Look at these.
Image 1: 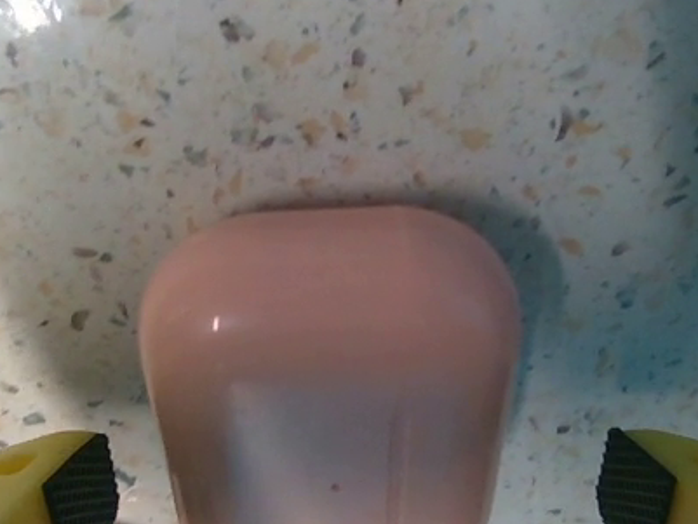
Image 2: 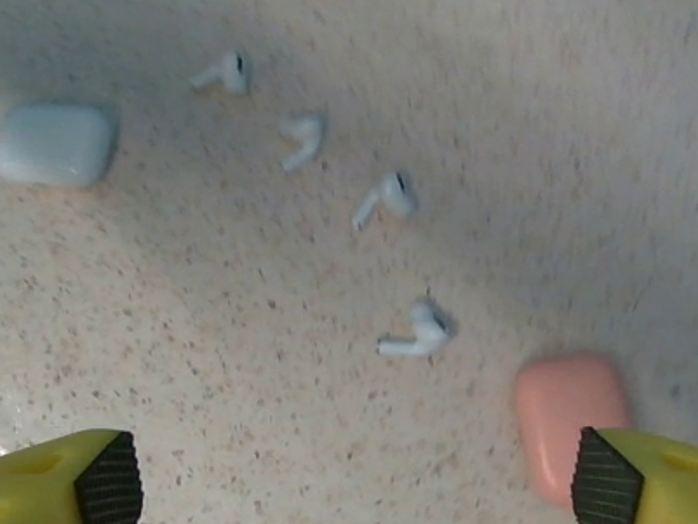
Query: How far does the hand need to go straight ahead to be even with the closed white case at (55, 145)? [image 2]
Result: 10.0 inches
